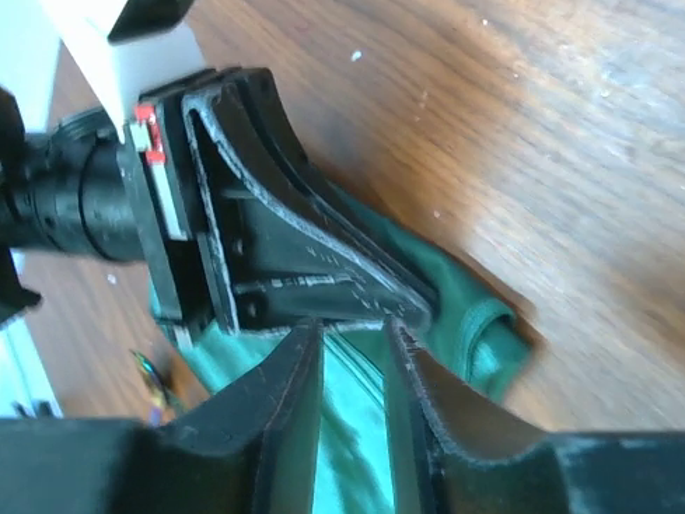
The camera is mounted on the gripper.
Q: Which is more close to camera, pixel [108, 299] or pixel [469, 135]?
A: Pixel [469, 135].
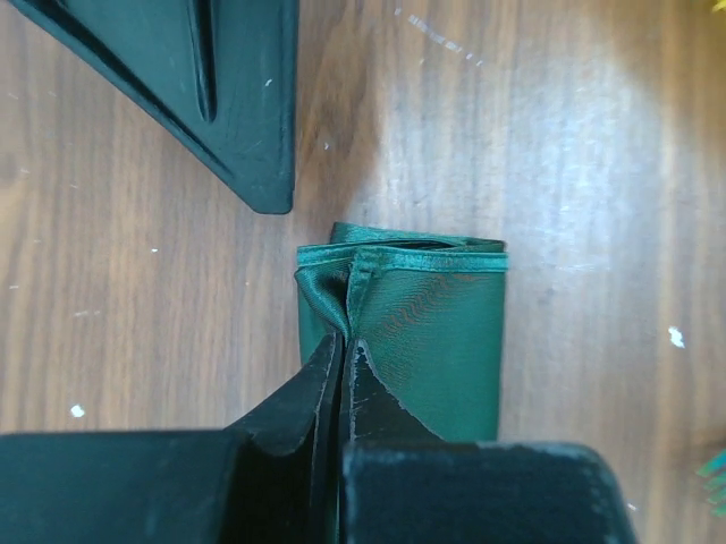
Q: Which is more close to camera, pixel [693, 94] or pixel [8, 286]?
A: Pixel [693, 94].
